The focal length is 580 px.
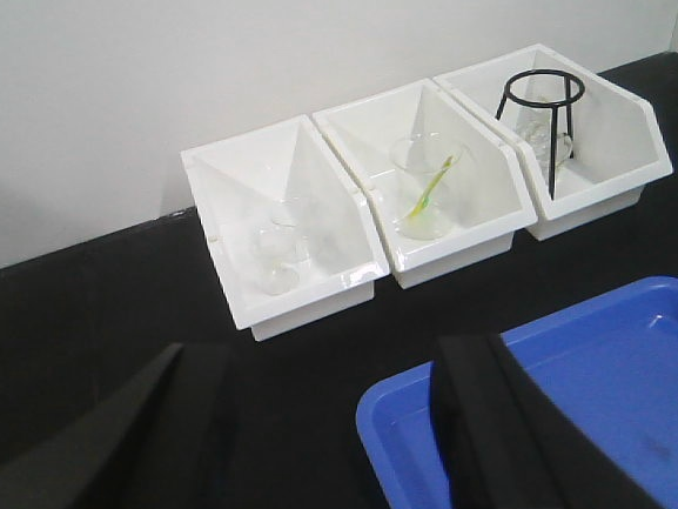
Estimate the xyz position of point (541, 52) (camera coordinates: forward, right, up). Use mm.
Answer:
(716, 251, 251)

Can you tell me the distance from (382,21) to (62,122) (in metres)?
0.389

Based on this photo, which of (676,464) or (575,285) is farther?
(575,285)

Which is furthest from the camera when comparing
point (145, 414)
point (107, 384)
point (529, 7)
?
point (529, 7)

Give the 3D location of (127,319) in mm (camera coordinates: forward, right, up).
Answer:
(634, -228, -70)

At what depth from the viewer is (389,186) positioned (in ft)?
2.314

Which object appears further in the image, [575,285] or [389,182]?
[389,182]

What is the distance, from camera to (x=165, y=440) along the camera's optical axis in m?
0.096

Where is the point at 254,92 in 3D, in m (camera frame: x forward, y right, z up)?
(0.697, -0.102, 0.197)

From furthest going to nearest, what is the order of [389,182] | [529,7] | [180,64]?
1. [529,7]
2. [389,182]
3. [180,64]

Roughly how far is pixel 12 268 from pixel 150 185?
0.648ft

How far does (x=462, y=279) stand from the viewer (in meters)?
0.603

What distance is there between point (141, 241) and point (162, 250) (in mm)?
39

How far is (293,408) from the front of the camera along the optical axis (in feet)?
1.717

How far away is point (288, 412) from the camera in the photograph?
52.2 cm

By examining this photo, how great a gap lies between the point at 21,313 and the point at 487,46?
2.182 ft

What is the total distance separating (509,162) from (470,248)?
0.093 metres

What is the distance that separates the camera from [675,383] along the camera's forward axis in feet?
1.600

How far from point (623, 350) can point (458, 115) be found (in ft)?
0.943

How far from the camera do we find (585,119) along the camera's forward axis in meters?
0.672

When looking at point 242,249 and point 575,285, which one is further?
point 242,249

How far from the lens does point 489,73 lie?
712 millimetres

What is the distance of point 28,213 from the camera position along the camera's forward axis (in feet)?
2.282
